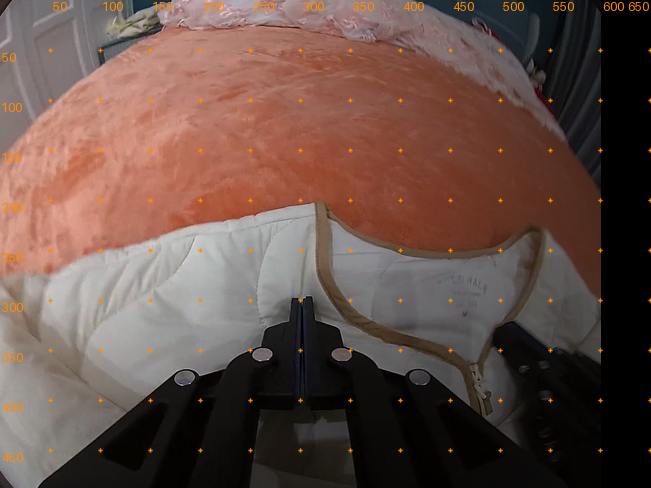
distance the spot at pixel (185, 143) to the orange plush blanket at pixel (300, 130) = 9.7 centimetres.
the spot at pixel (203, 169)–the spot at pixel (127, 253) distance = 7.8 centimetres.
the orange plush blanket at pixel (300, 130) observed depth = 20.0 centimetres.
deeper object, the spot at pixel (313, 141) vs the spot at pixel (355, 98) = The spot at pixel (355, 98).
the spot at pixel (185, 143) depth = 17.7 centimetres.
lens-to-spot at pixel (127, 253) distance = 12.1 centimetres.
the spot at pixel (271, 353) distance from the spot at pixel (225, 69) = 36.2 centimetres.
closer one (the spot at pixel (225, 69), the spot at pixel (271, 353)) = The spot at pixel (271, 353).
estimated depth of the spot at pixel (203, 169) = 16.2 centimetres.
